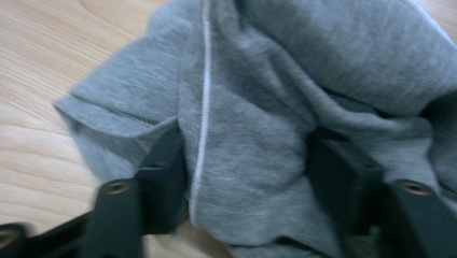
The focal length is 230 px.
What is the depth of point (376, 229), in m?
0.07
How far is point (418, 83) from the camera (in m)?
0.08
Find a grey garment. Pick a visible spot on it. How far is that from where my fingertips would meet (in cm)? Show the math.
Where the fingertips would meet: pixel (246, 146), depth: about 11.2 cm
Grey garment: pixel (248, 71), depth: about 9.0 cm
Ahead = object depth - fingertip depth = 9.0 - 11.2 = -2.2 cm
Right of the fingertips: about -0.1 cm
Down from the fingertips: about -3.1 cm
Straight-line distance = sqrt(ahead^2 + right^2 + down^2) = sqrt((-2.2)^2 + (-0.1)^2 + (-3.1)^2) = 3.8 cm
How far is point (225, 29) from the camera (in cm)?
8.9
